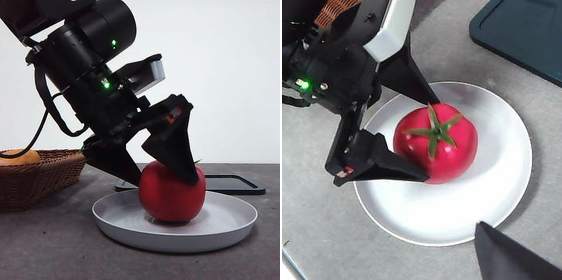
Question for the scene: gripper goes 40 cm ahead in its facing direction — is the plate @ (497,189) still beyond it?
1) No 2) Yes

1

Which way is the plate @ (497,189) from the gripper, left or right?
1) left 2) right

2

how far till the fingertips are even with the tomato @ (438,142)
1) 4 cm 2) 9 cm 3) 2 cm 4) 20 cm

4

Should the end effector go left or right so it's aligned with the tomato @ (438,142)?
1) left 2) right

2

